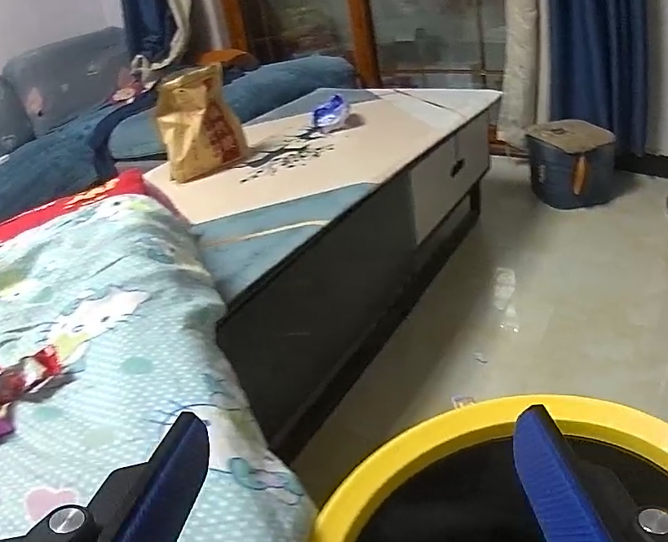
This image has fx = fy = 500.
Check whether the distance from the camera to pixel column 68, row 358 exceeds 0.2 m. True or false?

true

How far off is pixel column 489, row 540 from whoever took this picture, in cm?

around 35 cm

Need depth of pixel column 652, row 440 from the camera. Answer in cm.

around 26 cm

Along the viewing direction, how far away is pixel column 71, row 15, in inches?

around 110 in

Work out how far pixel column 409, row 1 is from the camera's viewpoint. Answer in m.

around 2.19 m

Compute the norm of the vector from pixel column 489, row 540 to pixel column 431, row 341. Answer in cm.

around 82 cm

